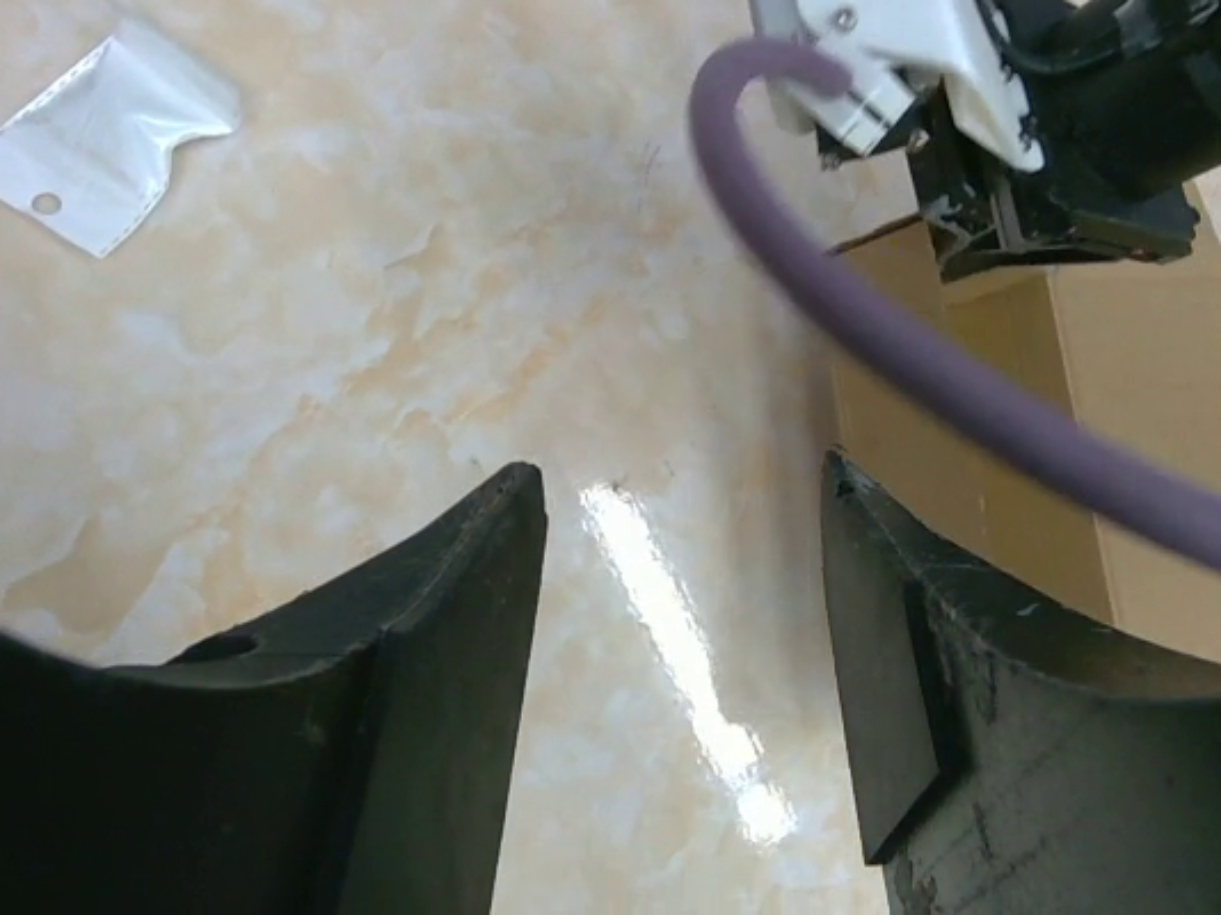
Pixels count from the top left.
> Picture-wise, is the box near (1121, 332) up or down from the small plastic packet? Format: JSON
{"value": "down"}
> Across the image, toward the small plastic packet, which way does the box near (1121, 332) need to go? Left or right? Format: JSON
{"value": "left"}
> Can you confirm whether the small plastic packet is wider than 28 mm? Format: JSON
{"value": true}
